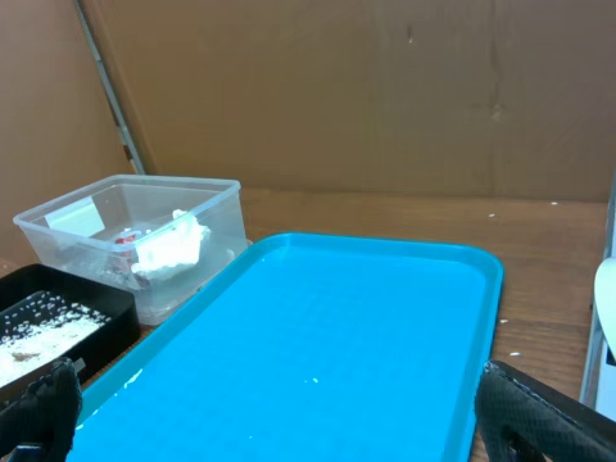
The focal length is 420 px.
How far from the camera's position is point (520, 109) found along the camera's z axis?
532 mm

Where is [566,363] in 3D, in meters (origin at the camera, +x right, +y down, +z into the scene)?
(0.191, 0.099, 0.322)

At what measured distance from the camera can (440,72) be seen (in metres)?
0.558

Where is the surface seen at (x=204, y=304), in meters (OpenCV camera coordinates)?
(-0.117, 0.084, 0.465)

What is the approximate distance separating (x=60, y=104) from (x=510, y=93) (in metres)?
0.915

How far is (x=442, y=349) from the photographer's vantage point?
35.0cm

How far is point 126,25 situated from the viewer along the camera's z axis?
0.828m

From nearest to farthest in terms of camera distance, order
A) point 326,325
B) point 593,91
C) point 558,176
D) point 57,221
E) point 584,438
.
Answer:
point 584,438 < point 326,325 < point 593,91 < point 558,176 < point 57,221

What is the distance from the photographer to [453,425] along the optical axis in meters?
0.284

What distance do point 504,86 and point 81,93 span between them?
90.6 centimetres

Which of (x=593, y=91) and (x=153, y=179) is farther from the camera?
(x=153, y=179)

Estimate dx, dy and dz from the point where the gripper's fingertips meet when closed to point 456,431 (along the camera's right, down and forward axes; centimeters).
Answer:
(10.3, 9.6, 18.3)

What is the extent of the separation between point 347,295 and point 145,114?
71.6 cm

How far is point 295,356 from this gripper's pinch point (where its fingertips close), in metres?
0.287

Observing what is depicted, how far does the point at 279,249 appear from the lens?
1.843ft

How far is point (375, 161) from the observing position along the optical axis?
668 millimetres

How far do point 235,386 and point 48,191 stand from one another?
81.6 centimetres

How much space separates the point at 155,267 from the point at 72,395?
361 mm

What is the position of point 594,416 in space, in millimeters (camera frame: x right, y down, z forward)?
(47, 30, 71)

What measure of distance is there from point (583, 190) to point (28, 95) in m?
1.027

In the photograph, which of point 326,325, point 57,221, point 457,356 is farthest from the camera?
point 57,221

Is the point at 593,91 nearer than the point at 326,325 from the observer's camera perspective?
No

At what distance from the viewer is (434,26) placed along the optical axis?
53.6 centimetres

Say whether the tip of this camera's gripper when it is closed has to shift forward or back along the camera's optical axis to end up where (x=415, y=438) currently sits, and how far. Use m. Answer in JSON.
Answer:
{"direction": "forward", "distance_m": 0.187}

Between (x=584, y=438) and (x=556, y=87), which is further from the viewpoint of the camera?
(x=556, y=87)

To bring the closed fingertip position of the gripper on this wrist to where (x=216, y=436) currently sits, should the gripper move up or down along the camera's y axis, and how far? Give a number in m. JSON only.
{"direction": "down", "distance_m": 0.119}

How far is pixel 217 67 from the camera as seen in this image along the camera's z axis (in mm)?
751
